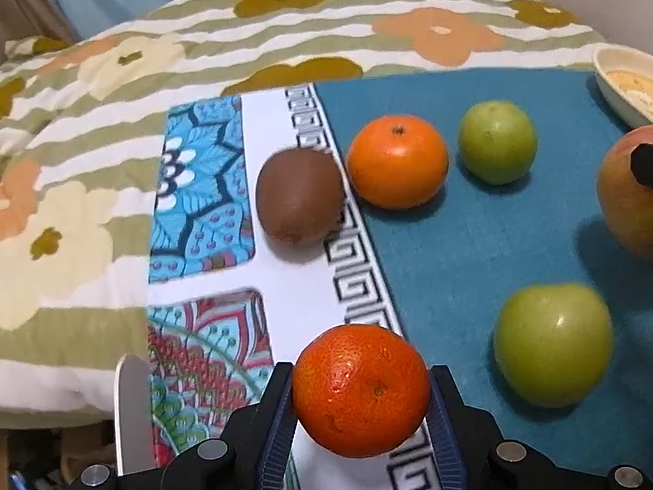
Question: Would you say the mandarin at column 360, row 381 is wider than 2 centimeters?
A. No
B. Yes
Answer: B.

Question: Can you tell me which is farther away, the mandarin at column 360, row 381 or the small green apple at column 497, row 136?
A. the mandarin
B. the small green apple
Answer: B.

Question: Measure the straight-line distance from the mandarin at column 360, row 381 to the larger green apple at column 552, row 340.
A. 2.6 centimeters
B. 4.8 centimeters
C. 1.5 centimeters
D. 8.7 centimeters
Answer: D.

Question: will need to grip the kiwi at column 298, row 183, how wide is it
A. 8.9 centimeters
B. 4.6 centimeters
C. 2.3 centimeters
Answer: B.

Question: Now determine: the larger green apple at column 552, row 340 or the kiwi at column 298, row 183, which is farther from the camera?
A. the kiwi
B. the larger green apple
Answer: A.

